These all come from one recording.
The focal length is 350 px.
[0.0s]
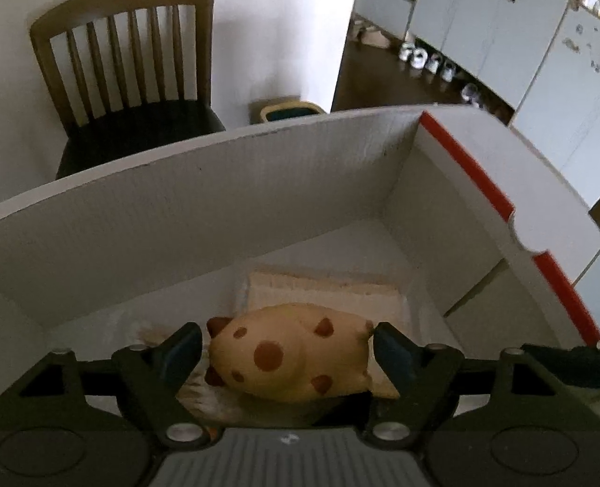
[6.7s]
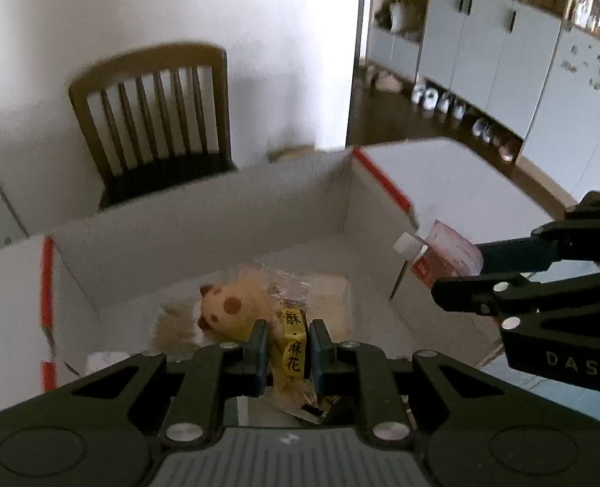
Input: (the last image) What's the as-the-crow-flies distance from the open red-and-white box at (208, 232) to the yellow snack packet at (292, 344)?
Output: 0.197 m
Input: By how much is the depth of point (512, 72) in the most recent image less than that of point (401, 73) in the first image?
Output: 0.463 m
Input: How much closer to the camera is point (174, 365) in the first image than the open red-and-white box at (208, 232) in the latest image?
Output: 0.196 m
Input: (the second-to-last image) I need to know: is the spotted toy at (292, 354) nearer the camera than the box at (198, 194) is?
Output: Yep
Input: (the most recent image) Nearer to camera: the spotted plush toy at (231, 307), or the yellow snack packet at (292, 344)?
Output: The yellow snack packet
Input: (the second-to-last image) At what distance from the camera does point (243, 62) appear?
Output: 0.968 m
